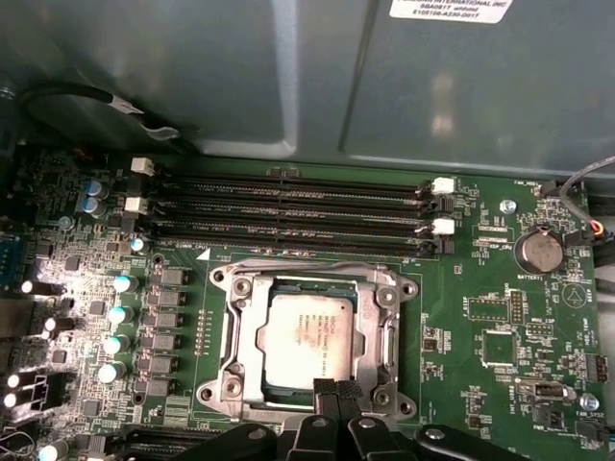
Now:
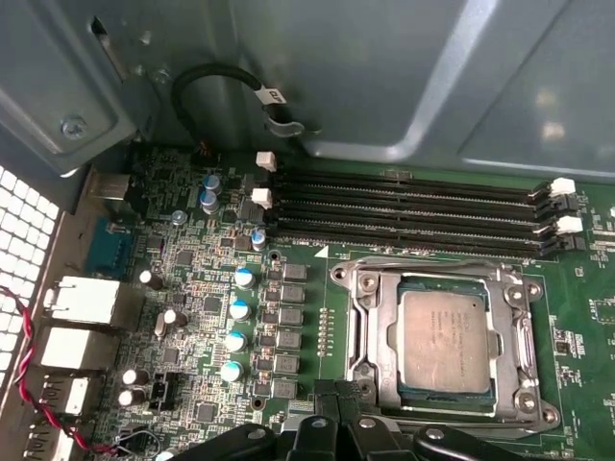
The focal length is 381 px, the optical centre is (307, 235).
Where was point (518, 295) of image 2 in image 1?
[389, 296]
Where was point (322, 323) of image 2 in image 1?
[200, 324]
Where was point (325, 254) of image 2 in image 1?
[206, 257]
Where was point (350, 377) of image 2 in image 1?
[220, 376]
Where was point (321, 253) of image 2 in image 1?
[203, 255]
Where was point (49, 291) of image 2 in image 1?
out of view
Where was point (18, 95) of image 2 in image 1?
out of view
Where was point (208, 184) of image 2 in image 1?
[90, 190]
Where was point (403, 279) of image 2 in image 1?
[276, 282]
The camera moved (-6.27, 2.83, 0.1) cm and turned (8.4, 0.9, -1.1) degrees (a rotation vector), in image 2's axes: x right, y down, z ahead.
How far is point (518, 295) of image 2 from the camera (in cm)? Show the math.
In image 1: (389, 296)
Lens distortion: small
Without the rotation = (389, 296) rotated by (-8.4, -0.9, 1.1) degrees = (384, 356)
Shift in x = 384 - 518 = -134 px
Pixels from centre = 384 - 307 = 77 px
Depth = (focal length * move right - pixels from centre * move ahead) / shift = (381 * (-6.27) - 77 * 0.1) / (-134) = (-2388.87 - 7.7) / (-134) = -2396.57 / (-134) = 17.9 cm
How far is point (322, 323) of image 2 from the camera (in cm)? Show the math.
In image 1: (200, 324)
Lens distortion: small
Without the rotation = (200, 324) rotated by (-8.4, -0.9, 1.1) degrees = (186, 384)
Shift in x = 186 - 322 = -136 px
Pixels from centre = 186 - 307 = -121 px
Depth = (focal length * move right - pixels from centre * move ahead) / shift = (381 * (-6.27) - (-121) * 0.1) / (-136) = (-2388.87 - (-12.1)) / (-136) = -2376.77 / (-136) = 17.5 cm
